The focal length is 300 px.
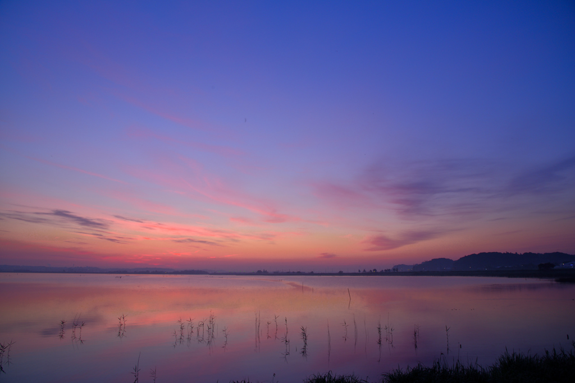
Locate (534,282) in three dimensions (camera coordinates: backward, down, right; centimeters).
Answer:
(-6475, 1953, 5266)

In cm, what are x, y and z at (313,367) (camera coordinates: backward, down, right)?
(-1409, 819, 119)

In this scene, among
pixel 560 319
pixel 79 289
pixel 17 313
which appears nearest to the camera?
pixel 560 319

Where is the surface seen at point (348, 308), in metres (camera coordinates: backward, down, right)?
(-31.55, 12.20, 6.39)

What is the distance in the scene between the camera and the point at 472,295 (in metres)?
43.3

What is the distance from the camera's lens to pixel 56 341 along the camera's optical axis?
18.5 meters

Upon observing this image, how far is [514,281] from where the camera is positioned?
72.8 m

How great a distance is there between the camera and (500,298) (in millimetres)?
38406

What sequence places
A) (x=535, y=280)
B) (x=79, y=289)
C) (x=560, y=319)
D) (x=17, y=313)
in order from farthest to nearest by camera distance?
(x=535, y=280), (x=79, y=289), (x=17, y=313), (x=560, y=319)

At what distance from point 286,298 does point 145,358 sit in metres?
29.0

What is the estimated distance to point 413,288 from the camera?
211 feet

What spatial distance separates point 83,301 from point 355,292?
39.6 meters

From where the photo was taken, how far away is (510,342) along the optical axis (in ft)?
56.2

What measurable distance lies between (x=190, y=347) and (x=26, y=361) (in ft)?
25.3

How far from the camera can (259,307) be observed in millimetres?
32781

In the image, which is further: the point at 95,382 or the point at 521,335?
the point at 521,335

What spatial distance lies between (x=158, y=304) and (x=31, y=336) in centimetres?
1683

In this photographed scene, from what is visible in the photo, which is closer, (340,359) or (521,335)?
(340,359)

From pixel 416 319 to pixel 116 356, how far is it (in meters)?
21.8

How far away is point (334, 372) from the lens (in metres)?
13.4

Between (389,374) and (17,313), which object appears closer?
(389,374)

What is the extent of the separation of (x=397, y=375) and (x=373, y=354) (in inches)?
221

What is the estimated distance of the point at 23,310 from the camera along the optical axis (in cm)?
2902
